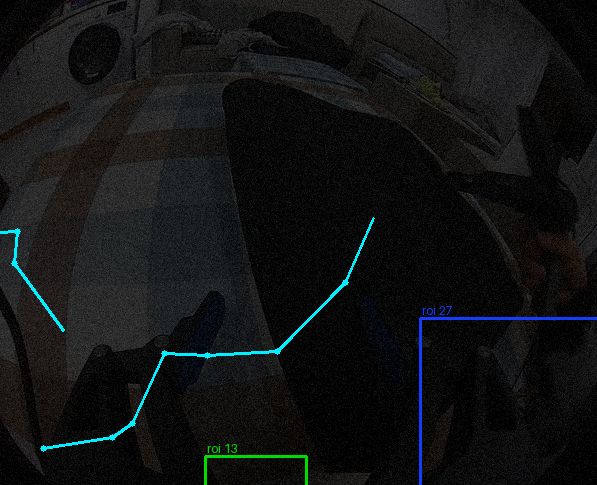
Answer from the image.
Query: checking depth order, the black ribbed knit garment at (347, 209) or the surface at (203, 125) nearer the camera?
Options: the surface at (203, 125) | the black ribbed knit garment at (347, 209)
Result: the black ribbed knit garment at (347, 209)
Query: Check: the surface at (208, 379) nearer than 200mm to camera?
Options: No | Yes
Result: Yes
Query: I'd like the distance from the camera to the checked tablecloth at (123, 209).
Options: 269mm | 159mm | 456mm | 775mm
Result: 159mm
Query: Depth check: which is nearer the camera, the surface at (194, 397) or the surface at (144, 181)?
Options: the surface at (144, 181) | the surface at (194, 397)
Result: the surface at (194, 397)
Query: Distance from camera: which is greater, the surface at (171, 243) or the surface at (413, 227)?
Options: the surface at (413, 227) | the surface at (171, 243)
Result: the surface at (413, 227)
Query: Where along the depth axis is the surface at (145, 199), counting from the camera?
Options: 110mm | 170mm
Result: 170mm
